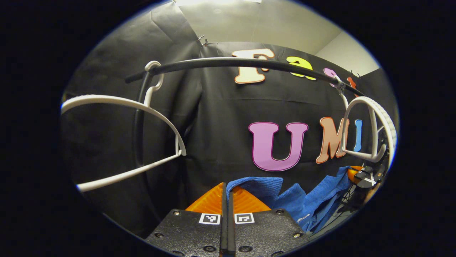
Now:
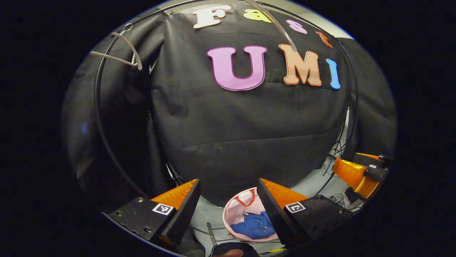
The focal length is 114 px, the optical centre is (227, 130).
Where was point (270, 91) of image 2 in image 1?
[300, 170]
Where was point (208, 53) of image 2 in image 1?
[250, 127]
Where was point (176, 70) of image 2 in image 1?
[214, 140]
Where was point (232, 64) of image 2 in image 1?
[272, 144]
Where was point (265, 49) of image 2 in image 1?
[306, 127]
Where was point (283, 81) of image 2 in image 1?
[314, 161]
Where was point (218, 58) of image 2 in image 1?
[259, 135]
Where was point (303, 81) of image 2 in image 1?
[332, 156]
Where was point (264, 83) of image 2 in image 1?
[297, 164]
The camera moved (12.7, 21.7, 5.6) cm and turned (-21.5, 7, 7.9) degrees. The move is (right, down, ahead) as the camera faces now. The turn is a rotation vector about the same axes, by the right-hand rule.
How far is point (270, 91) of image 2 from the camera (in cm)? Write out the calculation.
Match in image 1: (300, 170)
Lens distortion: too large to triangulate
Depth by eye ≈ 51.0 cm
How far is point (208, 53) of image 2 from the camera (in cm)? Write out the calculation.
Match in image 1: (250, 127)
Lens distortion: too large to triangulate
Depth by eye ≈ 44.9 cm
